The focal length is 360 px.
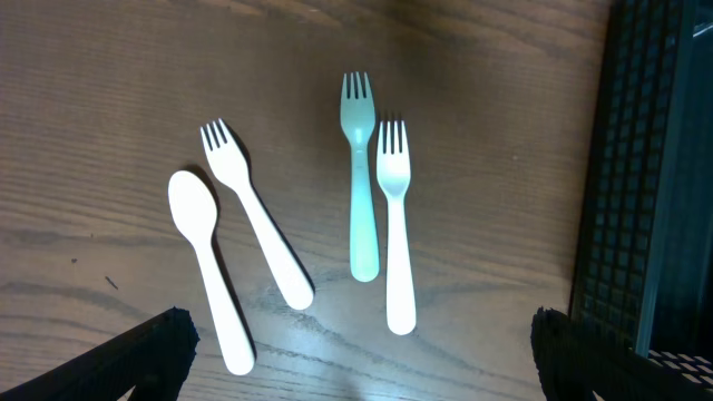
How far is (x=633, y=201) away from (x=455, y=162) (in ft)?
0.38

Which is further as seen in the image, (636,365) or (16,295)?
(16,295)

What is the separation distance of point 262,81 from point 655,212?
275 millimetres

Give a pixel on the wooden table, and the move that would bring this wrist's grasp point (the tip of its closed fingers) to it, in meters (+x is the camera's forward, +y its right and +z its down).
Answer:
(100,90), offset (0.183, -0.200, -0.120)

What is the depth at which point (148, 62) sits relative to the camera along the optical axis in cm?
27.8

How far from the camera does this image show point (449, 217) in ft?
0.92

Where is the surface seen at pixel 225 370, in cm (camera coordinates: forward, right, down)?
(28.0, -10.5, 13.2)

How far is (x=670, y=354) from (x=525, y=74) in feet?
0.78

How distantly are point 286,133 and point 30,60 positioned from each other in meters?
0.21

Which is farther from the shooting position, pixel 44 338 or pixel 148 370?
pixel 44 338

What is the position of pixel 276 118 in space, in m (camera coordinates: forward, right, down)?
(0.280, -0.064, -0.064)

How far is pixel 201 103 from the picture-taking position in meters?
0.28

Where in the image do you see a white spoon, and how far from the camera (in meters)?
(206, 273), 0.276 meters

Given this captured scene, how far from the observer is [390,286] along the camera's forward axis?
279 mm

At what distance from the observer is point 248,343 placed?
10.89 inches

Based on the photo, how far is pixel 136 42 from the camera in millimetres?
278

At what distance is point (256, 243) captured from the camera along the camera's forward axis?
280 millimetres

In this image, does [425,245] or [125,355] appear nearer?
[125,355]

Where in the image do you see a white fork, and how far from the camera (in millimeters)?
[397, 233], 278 millimeters

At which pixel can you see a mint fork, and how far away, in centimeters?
(357, 191), 27.9 centimeters

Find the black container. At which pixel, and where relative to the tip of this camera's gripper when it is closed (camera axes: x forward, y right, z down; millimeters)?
[645,167], offset (124, 176, -54)

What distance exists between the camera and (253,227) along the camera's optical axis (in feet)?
0.92
